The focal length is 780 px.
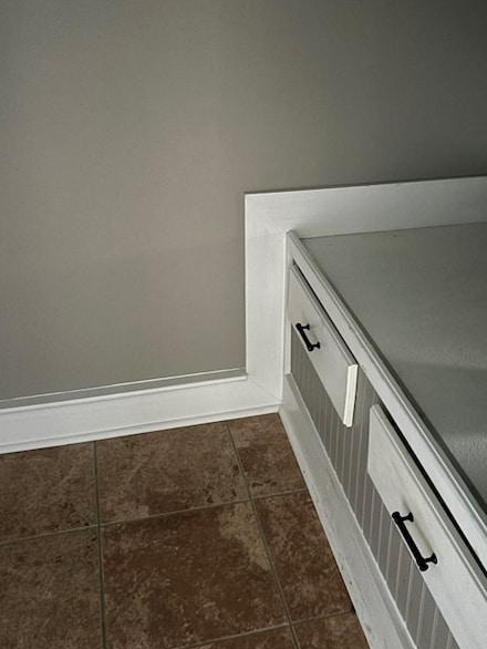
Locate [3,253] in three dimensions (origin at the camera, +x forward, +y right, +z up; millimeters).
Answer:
(1682, -512, 154)

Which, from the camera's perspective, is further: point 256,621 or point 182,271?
point 182,271

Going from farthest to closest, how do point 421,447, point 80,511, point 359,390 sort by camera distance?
point 80,511
point 359,390
point 421,447

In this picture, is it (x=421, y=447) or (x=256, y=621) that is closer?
(x=421, y=447)

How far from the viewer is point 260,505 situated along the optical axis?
174cm

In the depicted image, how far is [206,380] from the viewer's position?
1.95 m

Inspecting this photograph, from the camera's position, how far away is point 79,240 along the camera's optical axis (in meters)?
1.71

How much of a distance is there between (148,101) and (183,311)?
0.51 meters

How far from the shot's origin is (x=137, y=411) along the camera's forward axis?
6.37ft

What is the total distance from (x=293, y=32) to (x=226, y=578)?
1.10 m

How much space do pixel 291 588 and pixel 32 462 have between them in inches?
27.6

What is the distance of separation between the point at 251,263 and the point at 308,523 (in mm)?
592

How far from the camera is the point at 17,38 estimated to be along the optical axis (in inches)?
58.0

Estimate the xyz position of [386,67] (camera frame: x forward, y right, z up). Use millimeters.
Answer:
(1633, 307, 551)

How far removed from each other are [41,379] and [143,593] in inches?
22.5

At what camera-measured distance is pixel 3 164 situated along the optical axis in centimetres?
159

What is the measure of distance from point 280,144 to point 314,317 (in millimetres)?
387

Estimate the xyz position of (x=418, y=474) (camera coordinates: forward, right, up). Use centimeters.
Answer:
(115, 26, -22)

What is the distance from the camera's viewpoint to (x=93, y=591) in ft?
5.07

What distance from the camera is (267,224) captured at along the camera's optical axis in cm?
175

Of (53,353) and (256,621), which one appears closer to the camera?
(256,621)

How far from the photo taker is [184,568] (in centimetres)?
159

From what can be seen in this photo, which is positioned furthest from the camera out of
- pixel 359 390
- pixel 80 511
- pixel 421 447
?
pixel 80 511
